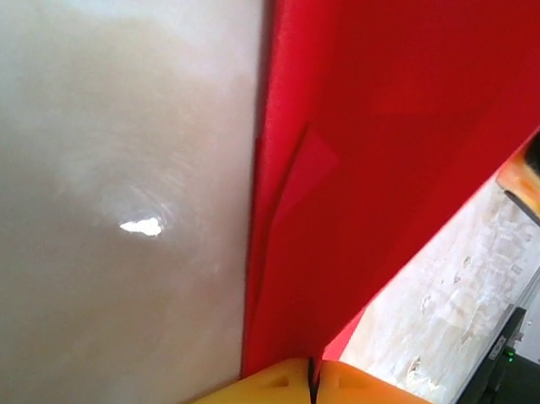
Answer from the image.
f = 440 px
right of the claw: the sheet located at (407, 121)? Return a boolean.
True
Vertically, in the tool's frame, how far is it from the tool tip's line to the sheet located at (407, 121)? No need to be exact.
Up 6 cm.
